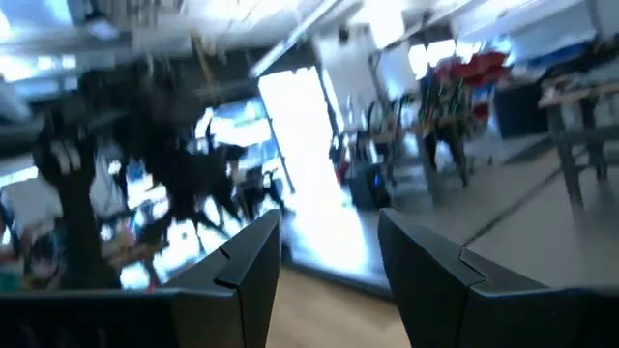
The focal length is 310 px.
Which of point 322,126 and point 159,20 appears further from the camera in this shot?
point 322,126

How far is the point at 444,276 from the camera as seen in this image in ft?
0.22

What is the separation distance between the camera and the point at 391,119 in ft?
14.51

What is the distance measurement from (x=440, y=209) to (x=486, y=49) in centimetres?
222.9

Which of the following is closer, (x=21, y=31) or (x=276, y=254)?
(x=276, y=254)

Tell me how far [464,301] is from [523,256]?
2393mm

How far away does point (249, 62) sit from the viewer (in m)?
4.62

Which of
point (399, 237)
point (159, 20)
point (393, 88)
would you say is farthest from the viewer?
point (393, 88)

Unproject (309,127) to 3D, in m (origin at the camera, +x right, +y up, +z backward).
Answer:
(0.010, 0.673, -4.598)

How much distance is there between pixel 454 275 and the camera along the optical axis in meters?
0.07

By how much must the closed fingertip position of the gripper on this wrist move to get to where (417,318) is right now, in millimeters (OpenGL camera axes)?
(17, -19, 29)

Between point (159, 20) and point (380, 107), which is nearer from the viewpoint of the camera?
point (159, 20)

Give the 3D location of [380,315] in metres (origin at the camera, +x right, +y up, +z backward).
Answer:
(0.099, -0.195, -0.430)

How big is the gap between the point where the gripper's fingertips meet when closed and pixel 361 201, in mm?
3897

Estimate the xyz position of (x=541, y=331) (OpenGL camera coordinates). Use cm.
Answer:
(3.3, -2.3, -4.5)

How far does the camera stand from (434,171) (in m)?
3.94

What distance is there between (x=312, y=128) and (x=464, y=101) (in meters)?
2.02

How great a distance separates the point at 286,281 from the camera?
614 millimetres

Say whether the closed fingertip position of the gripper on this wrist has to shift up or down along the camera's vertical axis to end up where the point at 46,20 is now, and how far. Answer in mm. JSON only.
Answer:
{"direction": "up", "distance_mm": 1590}

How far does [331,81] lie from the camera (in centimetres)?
457.8

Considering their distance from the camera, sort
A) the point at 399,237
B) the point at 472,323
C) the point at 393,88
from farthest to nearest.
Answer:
the point at 393,88 > the point at 399,237 > the point at 472,323

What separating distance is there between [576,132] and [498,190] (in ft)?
2.91

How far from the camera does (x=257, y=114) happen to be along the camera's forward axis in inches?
175.76

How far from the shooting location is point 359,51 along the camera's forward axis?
4.51m

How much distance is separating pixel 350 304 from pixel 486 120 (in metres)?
4.25

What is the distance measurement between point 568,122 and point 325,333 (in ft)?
9.72

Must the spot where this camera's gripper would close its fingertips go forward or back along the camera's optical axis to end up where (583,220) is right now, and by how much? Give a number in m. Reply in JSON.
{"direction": "forward", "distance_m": 2.047}
